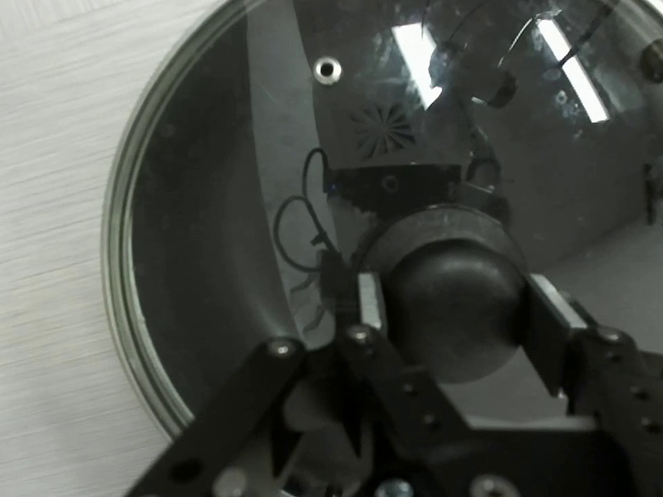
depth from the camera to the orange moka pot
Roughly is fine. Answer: I can't find the orange moka pot in this picture.
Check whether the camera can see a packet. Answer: no
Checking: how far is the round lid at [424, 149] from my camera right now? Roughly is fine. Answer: approximately 19 centimeters
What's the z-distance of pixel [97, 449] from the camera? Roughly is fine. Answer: approximately 38 centimeters
